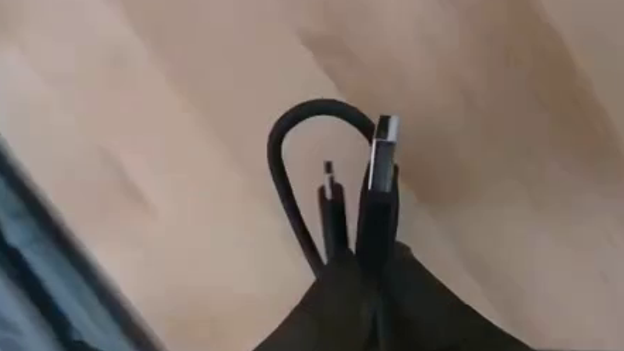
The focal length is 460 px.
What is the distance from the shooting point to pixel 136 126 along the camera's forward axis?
164 mm

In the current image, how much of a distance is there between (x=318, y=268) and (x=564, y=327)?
7.1 centimetres

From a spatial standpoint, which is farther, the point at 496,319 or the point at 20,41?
the point at 20,41

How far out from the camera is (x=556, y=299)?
4.59 inches

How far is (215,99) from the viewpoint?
0.472 feet

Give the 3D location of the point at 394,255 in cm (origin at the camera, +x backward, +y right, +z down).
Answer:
(-10.0, 1.8, 1.8)

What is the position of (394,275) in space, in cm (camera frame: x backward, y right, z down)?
(-8.7, 1.6, 1.9)

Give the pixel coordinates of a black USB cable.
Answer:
[364,200]

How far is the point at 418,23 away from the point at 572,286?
0.077m

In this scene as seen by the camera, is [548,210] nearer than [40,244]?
Yes

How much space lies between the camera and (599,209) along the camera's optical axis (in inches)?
4.10

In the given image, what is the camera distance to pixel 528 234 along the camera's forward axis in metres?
0.114

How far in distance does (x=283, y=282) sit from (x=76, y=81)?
0.346 ft

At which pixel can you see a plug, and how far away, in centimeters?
(383,144), 10.3 centimeters

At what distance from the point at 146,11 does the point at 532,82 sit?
113 mm

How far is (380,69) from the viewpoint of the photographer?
116 mm

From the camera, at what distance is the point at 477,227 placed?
0.392 feet

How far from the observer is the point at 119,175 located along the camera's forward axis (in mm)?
178

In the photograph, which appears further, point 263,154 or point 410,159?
point 263,154
